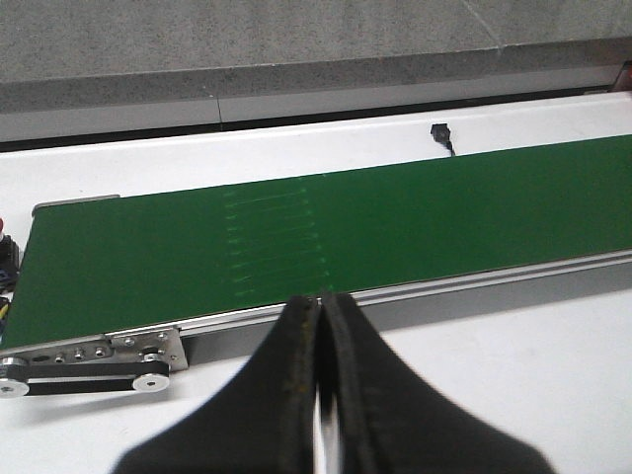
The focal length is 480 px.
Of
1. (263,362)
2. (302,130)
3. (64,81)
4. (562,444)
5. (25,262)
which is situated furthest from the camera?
(302,130)

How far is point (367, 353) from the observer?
0.089 metres

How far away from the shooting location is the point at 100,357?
1.210 feet

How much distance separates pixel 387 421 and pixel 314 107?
61.8 centimetres

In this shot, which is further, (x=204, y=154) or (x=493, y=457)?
(x=204, y=154)

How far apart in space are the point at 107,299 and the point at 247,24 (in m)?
0.433

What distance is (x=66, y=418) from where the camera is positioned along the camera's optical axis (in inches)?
15.36

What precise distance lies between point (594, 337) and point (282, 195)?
1.043 feet

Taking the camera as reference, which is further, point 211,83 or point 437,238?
point 211,83

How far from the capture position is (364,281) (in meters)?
0.404

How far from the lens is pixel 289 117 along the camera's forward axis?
0.664 meters

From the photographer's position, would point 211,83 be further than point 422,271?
Yes

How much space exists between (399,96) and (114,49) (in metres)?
0.373

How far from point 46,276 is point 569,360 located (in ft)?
1.488

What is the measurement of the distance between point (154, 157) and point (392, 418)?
0.594 m

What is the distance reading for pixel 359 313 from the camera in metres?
0.105

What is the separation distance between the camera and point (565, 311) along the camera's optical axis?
1.533 ft

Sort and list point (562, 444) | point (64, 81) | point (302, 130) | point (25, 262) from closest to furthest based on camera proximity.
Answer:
point (562, 444) < point (25, 262) < point (64, 81) < point (302, 130)

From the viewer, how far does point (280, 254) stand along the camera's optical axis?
0.423m

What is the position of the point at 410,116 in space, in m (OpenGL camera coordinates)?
(0.132, 0.140, -0.684)

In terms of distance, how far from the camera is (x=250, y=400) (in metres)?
0.071

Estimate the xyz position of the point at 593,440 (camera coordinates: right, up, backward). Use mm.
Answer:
(219, -179, -386)

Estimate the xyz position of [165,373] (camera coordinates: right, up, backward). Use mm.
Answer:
(-117, -122, -376)
